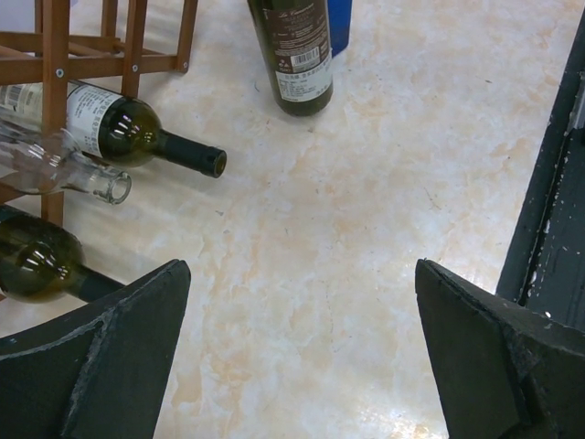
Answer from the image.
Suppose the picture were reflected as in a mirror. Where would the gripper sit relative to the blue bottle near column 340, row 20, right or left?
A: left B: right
B: right
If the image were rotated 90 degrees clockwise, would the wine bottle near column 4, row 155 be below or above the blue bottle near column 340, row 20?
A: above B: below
A: above
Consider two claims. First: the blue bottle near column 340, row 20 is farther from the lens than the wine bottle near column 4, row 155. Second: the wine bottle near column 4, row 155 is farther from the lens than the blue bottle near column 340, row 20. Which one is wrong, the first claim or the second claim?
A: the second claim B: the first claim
A: the second claim
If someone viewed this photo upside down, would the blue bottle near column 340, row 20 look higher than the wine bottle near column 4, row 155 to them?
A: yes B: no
B: no
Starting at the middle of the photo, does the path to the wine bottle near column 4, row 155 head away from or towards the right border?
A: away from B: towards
A: away from
